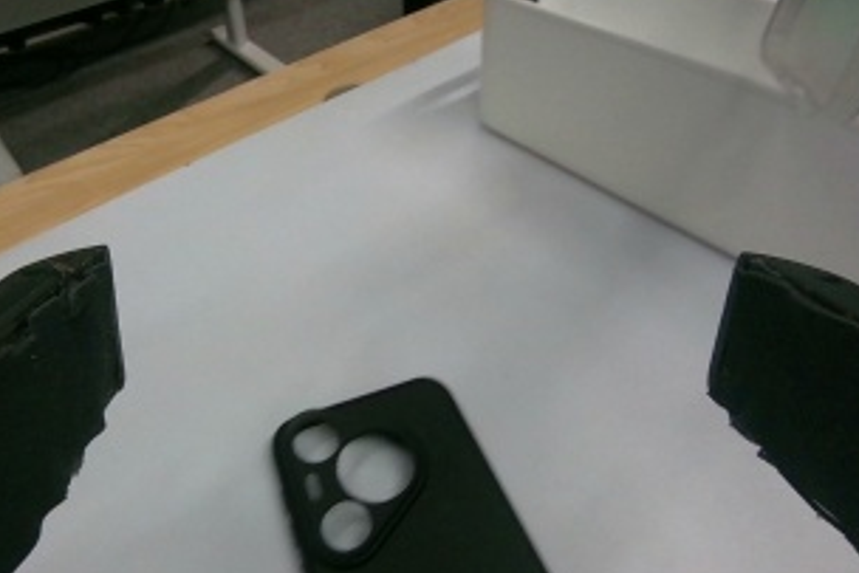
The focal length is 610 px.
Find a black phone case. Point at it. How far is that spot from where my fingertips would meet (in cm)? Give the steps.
Where the fingertips would meet: pixel (415, 287), depth ≈ 11.2 cm
Black phone case: pixel (447, 540), depth ≈ 21.0 cm
Ahead = object depth − fingertip depth = 21.0 − 11.2 = 9.8 cm
Right of the fingertips ≈ 2.1 cm
Down from the fingertips ≈ 9.3 cm
Distance = √(ahead² + right² + down²) = √(9.8² + 2.1² + 9.3²) = 13.7 cm
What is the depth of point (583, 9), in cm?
39.8
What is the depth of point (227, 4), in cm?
172.5
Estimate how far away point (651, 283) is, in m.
0.304
